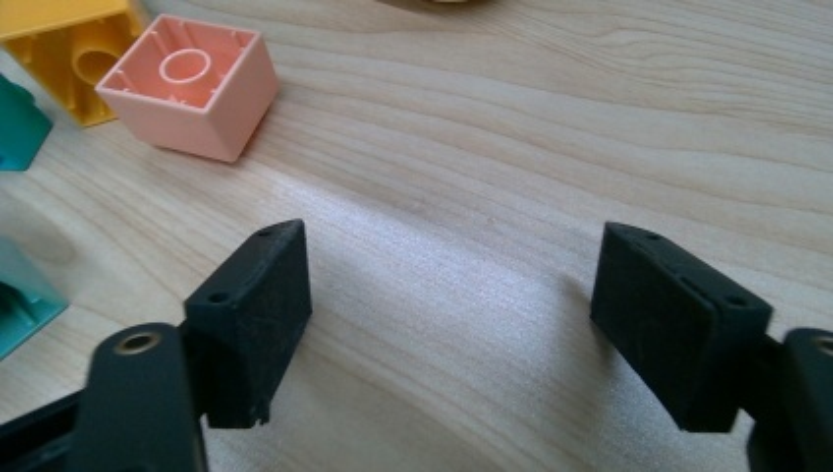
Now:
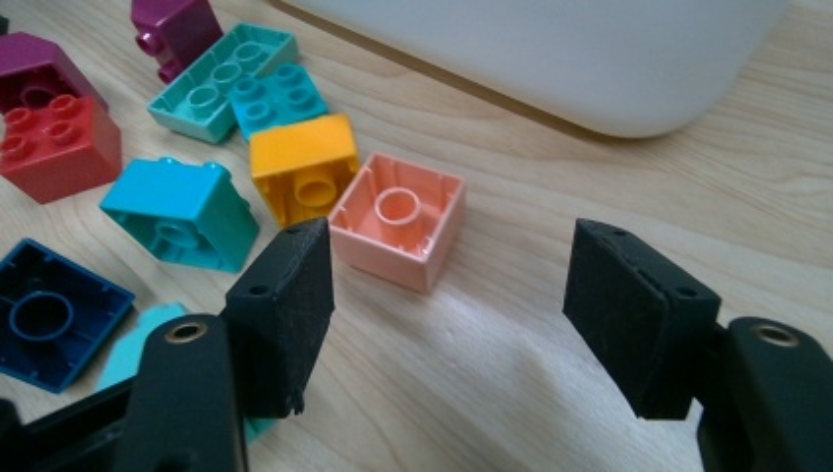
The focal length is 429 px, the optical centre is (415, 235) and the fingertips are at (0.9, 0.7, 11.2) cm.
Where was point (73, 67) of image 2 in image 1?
out of view
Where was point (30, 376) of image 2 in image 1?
out of view
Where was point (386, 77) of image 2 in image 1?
out of view
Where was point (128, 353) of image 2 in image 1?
out of view
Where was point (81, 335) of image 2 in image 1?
out of view
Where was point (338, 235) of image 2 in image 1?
[116, 98]
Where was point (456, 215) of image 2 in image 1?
[251, 68]
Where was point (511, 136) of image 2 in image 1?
[341, 13]
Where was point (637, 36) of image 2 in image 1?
out of view
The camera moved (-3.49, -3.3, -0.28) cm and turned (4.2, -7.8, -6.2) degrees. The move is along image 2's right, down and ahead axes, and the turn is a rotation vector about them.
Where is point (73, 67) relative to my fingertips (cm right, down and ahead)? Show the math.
Same point in image 1: out of view, so can't triangulate
Depth by eye ~ 17.5 cm
Right of the camera ~ -14.1 cm
Down from the camera ~ -6.9 cm
Offset = (right, down, depth) - fingertips = (-14.1, -6.9, 17.5) - (0.9, 0.7, 11.2) = (-15.0, -7.6, 6.3) cm
Between the fingers? no
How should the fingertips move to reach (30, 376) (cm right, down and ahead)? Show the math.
Same point in image 1: out of view, so can't triangulate
Depth by eye ~ 11.3 cm
Right of the camera = (x - centre x) * depth / focal length = (30 - 415) * 11.3 / 429 = -10.1 cm
Down from the camera = (y - centre y) * depth / focal length = (376 - 235) * 11.3 / 429 = 3.7 cm
Offset = (right, down, depth) - fingertips = (-10.1, 3.7, 11.3) - (0.9, 0.7, 11.2) = (-11.0, 3.0, 0.1) cm
Between the fingers? no
